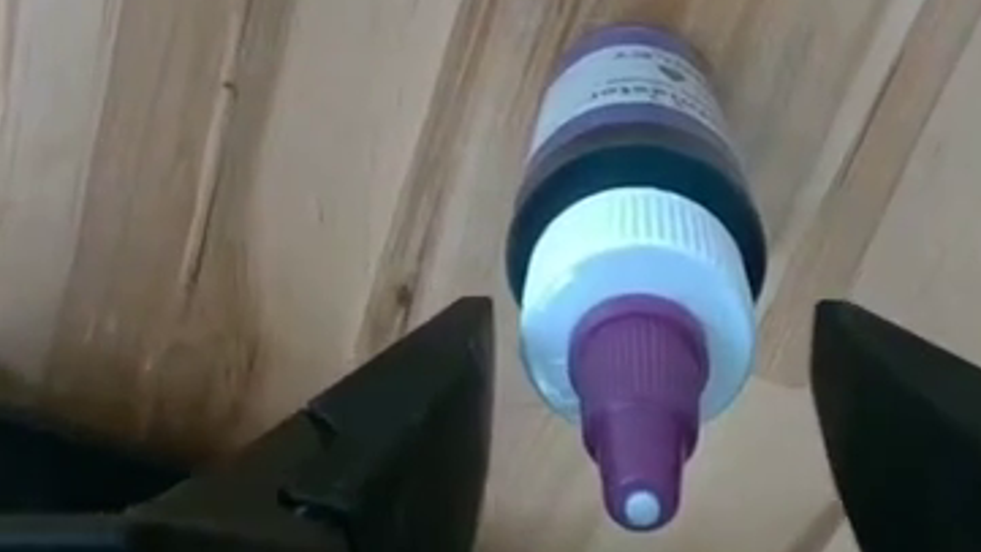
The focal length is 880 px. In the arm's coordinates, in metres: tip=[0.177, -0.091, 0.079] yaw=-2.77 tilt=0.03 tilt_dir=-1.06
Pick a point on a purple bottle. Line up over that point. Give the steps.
Purple bottle: pixel (631, 213)
Where the gripper would land: (670, 347)
Error right in the image ≈ -0.005 m
Error up in the image ≈ 0.019 m
Image right, in the arm's axes = (cos(yaw), sin(yaw)) = (cos(-2.77), sin(-2.77)) = (-0.932, -0.363)
Image up, in the arm's axes = (-sin(yaw), cos(yaw)) = (0.363, -0.932)
Move = error right * image right + error up * image up = -0.005 * (-0.932, -0.363) + 0.019 * (0.363, -0.932) = (0.012, -0.016) m
Target = tip + move = (0.177, -0.091) + (0.012, -0.016) = (0.189, -0.107) m
Distance to move = sqrt(0.012^2 + (-0.016)^2) = 0.02000 m
Lined up before the move (within 0.02 m)? 0.02000 >= 0.02, so no
